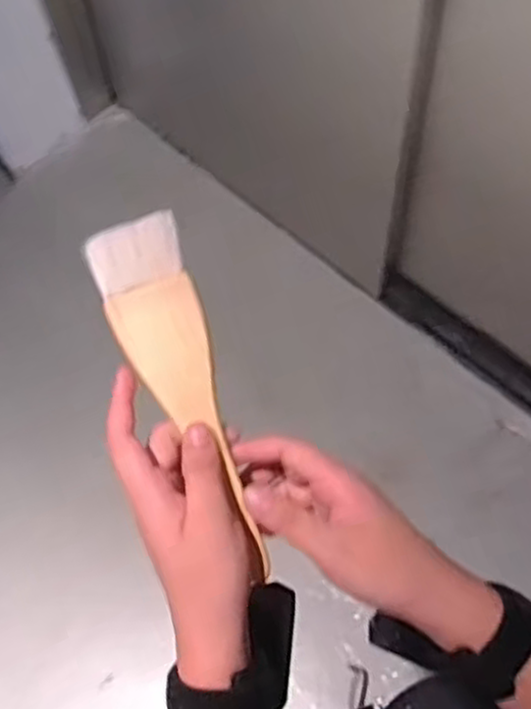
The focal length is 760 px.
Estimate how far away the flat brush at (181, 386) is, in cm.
40.7
